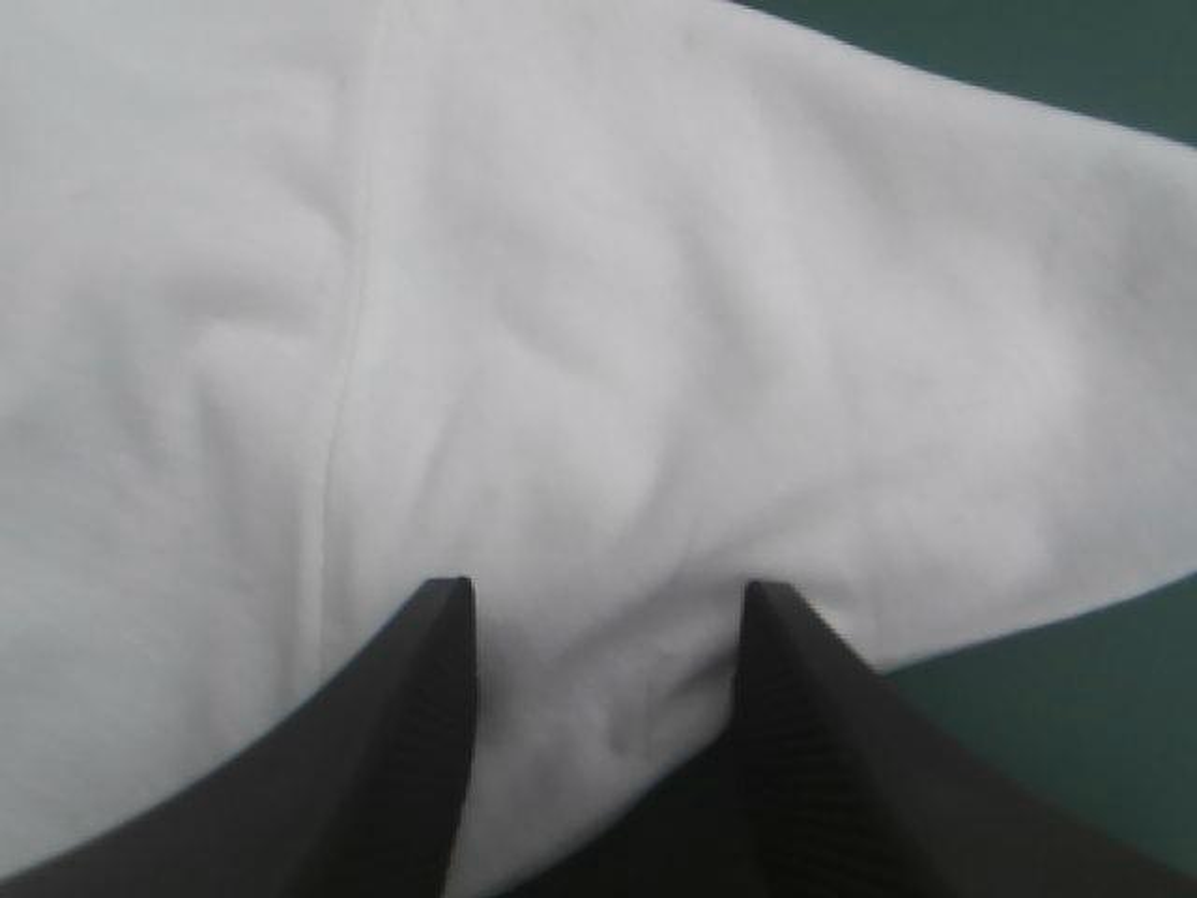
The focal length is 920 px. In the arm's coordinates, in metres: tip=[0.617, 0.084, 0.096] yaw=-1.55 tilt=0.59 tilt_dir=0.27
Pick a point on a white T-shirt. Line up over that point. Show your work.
White T-shirt: at (562, 339)
Going straight down, the gripper lands at: (608, 647)
Error right in the image ≈ -0.008 m
Error up in the image ≈ 0.043 m
Image right, in the arm's axes = (cos(yaw), sin(yaw)) = (cos(-1.55), sin(-1.55)) = (0.021, -1.000)
Image up, in the arm's axes = (-sin(yaw), cos(yaw)) = (1.000, 0.021)
Move = error right × image right + error up × image up = -0.008 × (0.021, -1.000) + 0.043 × (1.000, 0.021) = (0.043, 0.009) m
New position = tip + move = (0.617, 0.084) + (0.043, 0.009) = (0.660, 0.093) m
Distance to move = √(0.043² + 0.009²) = 0.044 m
Lined up before moving (within 0.02 m)? 0.044 ≥ 0.02, so no
